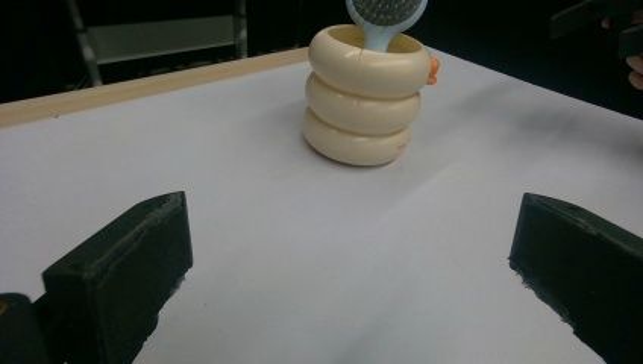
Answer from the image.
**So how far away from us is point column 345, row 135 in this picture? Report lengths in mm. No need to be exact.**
roughly 276 millimeters

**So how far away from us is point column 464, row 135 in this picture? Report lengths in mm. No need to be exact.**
roughly 372 millimeters

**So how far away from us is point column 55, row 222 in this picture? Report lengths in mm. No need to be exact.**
roughly 211 millimeters

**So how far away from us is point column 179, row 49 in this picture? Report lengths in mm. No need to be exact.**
roughly 1652 millimeters

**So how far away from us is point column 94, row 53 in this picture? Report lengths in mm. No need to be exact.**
roughly 1388 millimeters

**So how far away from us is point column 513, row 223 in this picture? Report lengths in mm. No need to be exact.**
roughly 267 millimeters

